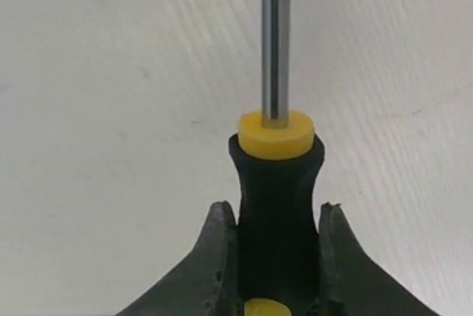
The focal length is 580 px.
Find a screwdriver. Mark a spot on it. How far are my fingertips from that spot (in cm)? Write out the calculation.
Where the fingertips would meet: at (284, 209), depth ≈ 14.9 cm
Screwdriver: at (274, 144), depth ≈ 11.9 cm
Forward = object depth - fingertip depth = 11.9 - 14.9 = -3.0 cm
Right of the fingertips ≈ -0.2 cm
Down from the fingertips ≈ -1.7 cm
Total distance = sqrt(forward^2 + right^2 + down^2) = sqrt((-3.0)^2 + (-0.2)^2 + (-1.7)^2) = 3.5 cm
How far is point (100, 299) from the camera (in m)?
0.299
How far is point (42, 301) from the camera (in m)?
0.301
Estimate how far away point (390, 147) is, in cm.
26.4
